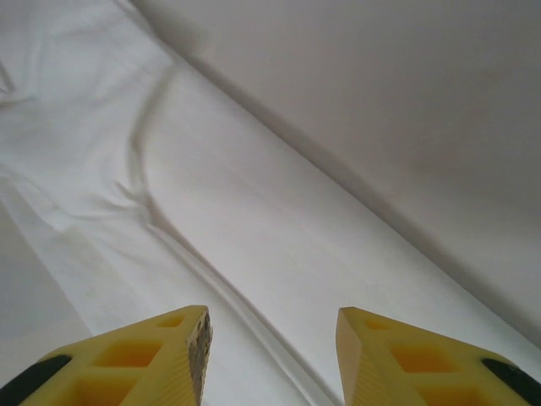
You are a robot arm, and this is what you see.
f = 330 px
Tool tip moves 0.035 m along its heading. Still short of the shirt at x=237, y=211 afterwards? Write 1 for yes and 0 for no.
Answer:
1
Compared with the jaws, is the shirt at x=237, y=211 on the left or the right?
Answer:
left
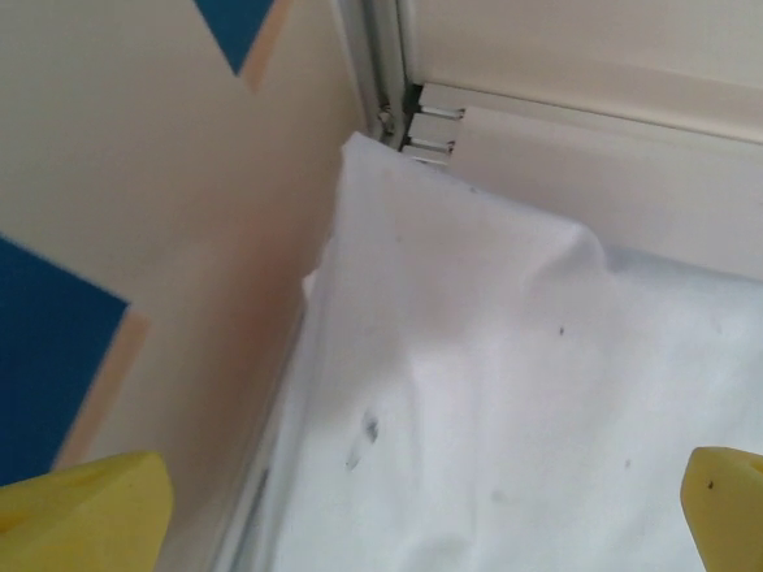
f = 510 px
Tool tip moves 0.047 m along its heading. Still short of the folded t-shirt at x=546, y=403 afterwards? Write 1 for yes and 0 for no.
Answer:
1
Compared with the jaws, is the folded t-shirt at x=546, y=403 on the left or the right?
Answer:
right
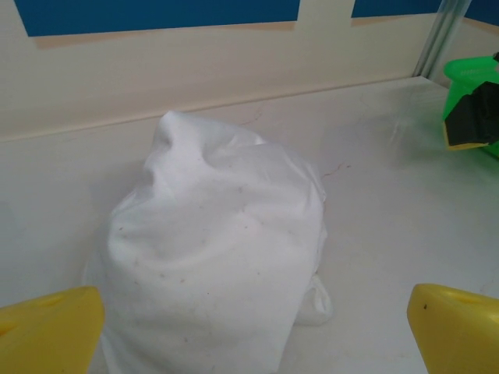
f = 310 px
Tool tip moves 0.2 m along its heading. Still short of the t-shirt at x=218, y=257 afterwards? Write 1 for yes and 0 for no.
Answer:
0
Compared with the jaws, is the t-shirt at x=218, y=257 on the left or the right?
Answer:
left
